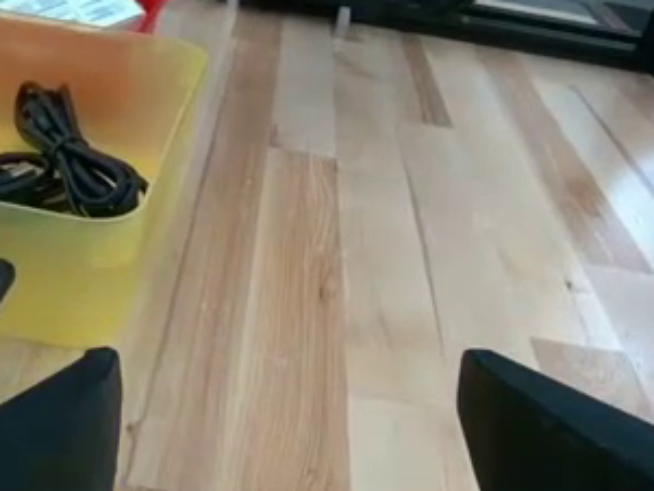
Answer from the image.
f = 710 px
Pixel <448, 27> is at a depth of 71.1 cm.
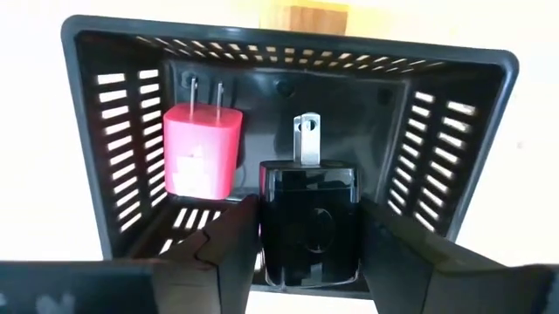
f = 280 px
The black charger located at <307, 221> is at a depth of 8.8 cm.
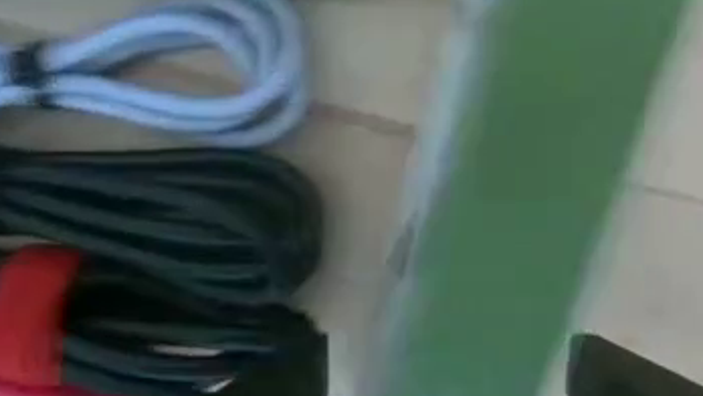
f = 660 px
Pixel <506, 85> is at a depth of 5.4 cm.
